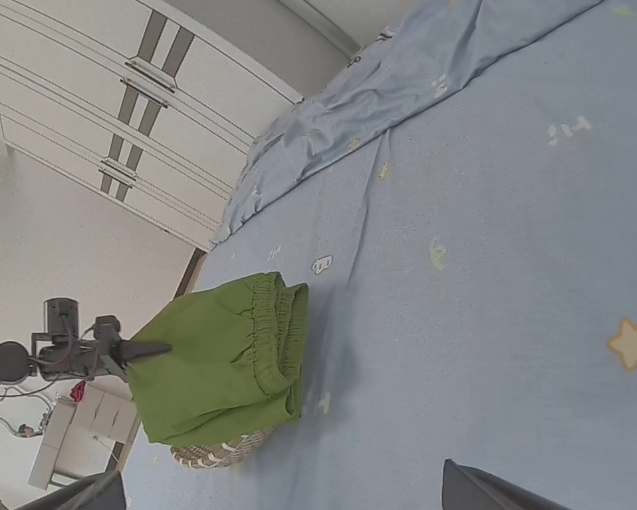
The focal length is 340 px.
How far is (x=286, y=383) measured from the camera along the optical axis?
1.216 feet

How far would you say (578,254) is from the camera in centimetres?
26.4

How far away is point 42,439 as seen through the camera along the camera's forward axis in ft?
7.093

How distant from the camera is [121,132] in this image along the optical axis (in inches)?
63.26

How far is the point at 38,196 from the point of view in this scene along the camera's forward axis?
2.769 metres

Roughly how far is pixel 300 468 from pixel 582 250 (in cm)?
37.4

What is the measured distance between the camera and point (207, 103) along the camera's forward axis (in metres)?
1.388

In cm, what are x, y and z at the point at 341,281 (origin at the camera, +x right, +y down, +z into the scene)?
(3.5, 3.9, 51.7)

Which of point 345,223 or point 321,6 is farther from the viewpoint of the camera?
point 321,6

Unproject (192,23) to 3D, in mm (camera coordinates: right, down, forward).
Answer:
(-422, -846, 1082)

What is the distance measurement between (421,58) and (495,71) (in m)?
0.149

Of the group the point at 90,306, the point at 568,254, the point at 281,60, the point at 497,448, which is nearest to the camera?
the point at 497,448

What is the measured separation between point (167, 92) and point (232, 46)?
1.331 feet

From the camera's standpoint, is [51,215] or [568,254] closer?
[568,254]

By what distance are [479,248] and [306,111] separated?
70.6 cm

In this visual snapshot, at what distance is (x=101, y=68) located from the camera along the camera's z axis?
1.274m

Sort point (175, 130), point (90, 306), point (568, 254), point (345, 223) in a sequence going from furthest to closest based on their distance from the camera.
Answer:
point (90, 306), point (175, 130), point (345, 223), point (568, 254)

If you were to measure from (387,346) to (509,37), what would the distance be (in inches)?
19.55

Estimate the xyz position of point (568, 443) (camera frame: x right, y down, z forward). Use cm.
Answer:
(18.1, 12.3, 19.3)

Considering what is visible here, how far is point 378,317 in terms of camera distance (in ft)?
1.364

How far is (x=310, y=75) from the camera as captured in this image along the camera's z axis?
4.432 ft

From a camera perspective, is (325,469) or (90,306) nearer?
(325,469)

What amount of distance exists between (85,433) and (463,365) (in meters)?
3.459
